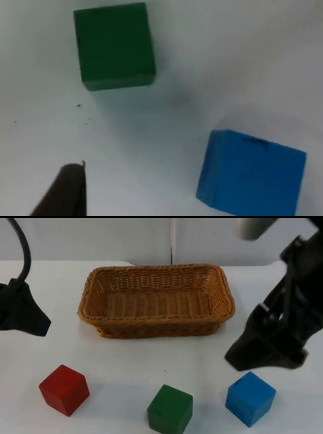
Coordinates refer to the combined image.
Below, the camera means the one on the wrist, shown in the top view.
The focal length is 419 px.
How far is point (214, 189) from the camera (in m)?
0.257
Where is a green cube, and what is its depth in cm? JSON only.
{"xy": [113, 45], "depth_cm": 27.7}
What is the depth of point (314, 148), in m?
0.305
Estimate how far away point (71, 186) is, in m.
0.101
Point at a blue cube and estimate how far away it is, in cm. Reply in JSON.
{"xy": [251, 179], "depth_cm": 25.6}
